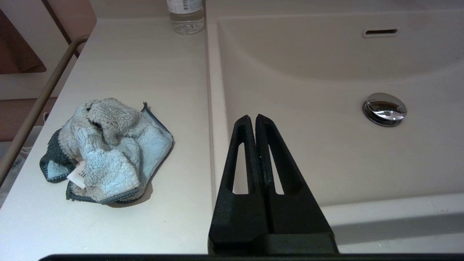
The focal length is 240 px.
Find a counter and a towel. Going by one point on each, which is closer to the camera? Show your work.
Counter: at (145, 72), depth ≈ 39.1 cm
Towel: at (107, 150), depth ≈ 24.2 cm
Depths: 24.2 < 39.1
Closer: towel
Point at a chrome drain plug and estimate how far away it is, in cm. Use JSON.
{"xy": [385, 108], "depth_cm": 38.7}
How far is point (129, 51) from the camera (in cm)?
42.5
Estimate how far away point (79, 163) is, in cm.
25.4
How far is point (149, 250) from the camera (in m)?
0.22
